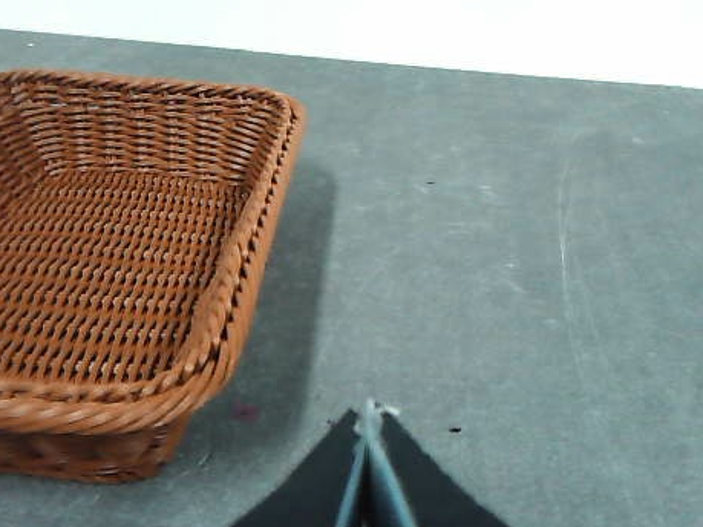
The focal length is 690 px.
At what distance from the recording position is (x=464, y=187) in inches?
19.58

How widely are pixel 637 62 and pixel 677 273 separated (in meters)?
0.374

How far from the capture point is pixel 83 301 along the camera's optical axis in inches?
13.23

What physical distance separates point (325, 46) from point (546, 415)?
0.524 m

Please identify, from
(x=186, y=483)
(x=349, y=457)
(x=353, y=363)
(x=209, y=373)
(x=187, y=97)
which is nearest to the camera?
(x=349, y=457)

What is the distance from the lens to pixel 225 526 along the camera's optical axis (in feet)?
0.816

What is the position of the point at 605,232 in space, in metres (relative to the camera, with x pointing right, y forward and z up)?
(0.170, 0.457, 0.021)

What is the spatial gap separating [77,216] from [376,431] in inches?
13.21

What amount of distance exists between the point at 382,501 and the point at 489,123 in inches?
21.63

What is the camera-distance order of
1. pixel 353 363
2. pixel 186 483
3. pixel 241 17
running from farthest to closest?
pixel 241 17, pixel 353 363, pixel 186 483

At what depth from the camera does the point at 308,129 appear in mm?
565

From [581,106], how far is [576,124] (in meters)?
0.056

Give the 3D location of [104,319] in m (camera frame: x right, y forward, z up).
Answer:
(-0.115, 0.326, -0.026)

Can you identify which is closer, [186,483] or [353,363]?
[186,483]

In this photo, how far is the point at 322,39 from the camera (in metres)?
0.722

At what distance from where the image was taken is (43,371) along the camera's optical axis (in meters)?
0.294

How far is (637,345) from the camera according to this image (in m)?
0.355

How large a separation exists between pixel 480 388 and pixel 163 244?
0.624 ft

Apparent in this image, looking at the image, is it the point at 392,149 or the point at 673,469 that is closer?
the point at 673,469

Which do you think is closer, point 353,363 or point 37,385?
point 37,385

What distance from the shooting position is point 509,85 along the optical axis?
711mm

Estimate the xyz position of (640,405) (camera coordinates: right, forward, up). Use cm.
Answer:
(13.5, 31.6, -6.6)

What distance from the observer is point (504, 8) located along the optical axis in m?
0.692
